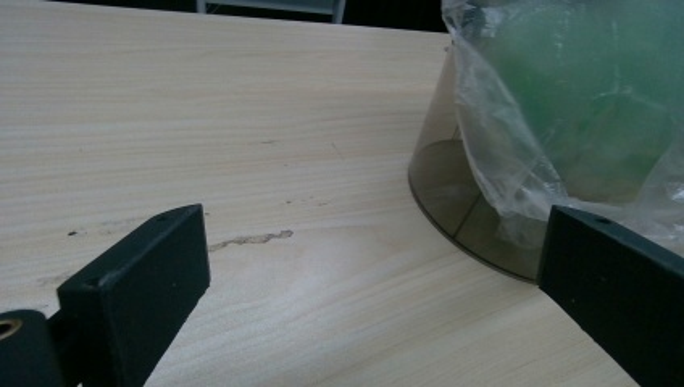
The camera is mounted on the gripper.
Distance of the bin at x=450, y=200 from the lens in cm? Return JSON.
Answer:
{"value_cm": 19.5}
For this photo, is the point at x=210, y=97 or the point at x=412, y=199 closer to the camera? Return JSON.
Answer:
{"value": "point at x=412, y=199"}
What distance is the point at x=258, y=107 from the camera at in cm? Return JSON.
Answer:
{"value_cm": 27.1}
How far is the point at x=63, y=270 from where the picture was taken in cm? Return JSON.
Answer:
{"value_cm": 14.5}
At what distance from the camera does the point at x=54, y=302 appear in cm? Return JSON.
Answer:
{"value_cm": 13.4}
